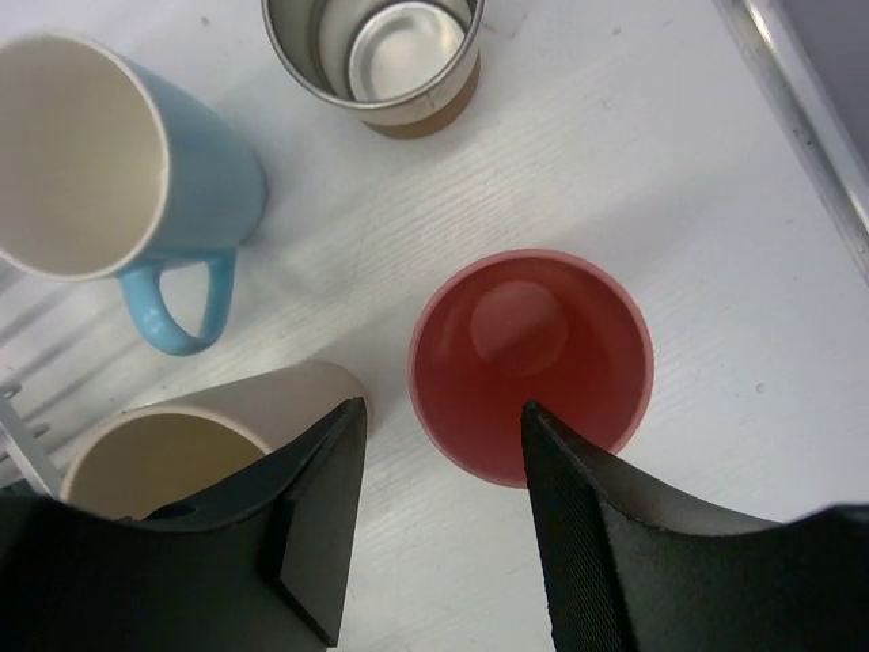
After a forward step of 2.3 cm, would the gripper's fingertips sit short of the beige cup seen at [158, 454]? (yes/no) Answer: no
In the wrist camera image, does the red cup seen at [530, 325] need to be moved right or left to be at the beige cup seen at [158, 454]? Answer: left
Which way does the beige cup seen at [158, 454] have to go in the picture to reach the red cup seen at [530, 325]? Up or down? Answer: up
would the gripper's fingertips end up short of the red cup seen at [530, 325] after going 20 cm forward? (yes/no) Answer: no
